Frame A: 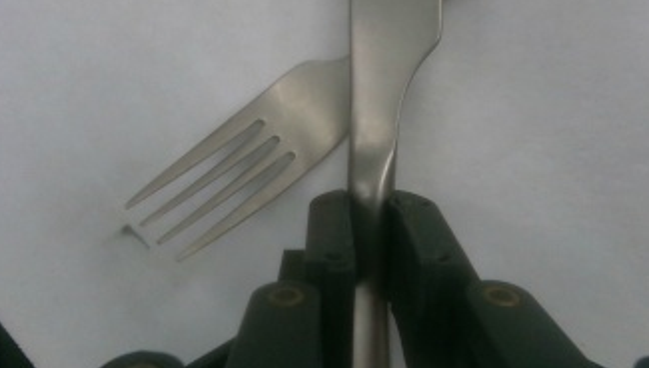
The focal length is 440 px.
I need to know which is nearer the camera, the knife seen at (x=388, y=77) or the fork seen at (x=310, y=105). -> The knife
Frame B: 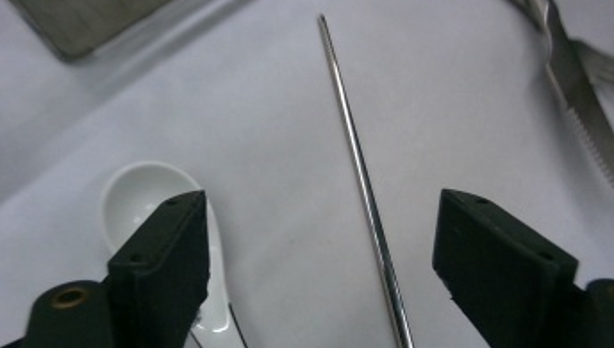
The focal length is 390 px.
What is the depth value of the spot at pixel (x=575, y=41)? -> 22.9 centimetres
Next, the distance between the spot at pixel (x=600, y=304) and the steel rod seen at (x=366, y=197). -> 12.6 centimetres
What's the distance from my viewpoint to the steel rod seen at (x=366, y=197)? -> 18.6 centimetres
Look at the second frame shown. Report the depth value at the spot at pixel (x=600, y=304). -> 6.2 centimetres
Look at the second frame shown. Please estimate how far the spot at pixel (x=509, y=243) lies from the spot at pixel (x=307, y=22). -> 16.6 centimetres
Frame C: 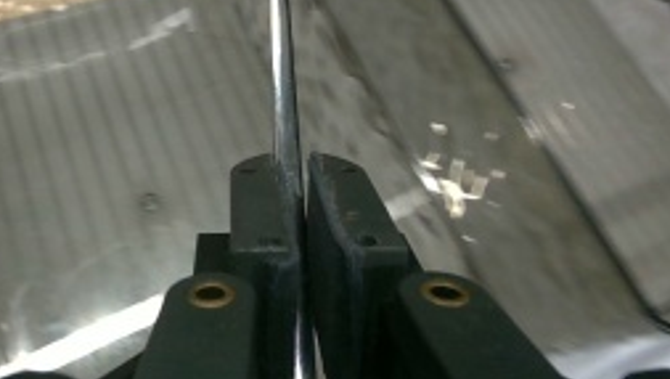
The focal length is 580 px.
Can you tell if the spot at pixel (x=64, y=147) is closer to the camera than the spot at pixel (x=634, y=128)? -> Yes
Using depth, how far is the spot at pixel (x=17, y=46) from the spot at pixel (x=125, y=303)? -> 13.2 centimetres
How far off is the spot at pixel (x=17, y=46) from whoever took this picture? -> 24.5 centimetres
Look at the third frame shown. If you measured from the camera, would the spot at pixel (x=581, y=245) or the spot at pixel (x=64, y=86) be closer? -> The spot at pixel (x=581, y=245)
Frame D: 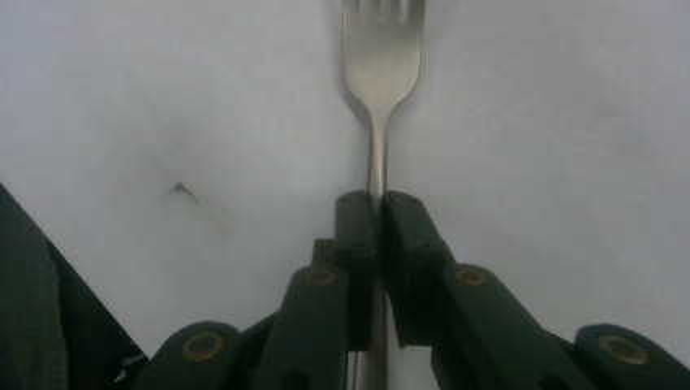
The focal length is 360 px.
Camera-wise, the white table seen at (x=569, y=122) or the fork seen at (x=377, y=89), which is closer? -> The fork
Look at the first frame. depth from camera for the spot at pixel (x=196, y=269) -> 12.1 centimetres
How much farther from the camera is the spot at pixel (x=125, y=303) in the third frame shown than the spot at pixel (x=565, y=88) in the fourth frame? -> 10.2 centimetres
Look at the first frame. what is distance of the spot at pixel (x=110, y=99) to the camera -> 12.1 centimetres
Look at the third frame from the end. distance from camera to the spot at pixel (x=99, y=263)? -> 15.8 centimetres
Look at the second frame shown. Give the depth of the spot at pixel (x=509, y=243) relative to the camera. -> 7.4 centimetres
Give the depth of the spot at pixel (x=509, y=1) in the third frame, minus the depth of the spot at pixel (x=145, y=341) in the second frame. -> 26.6 centimetres
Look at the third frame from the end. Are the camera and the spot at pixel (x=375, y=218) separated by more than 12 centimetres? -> Yes
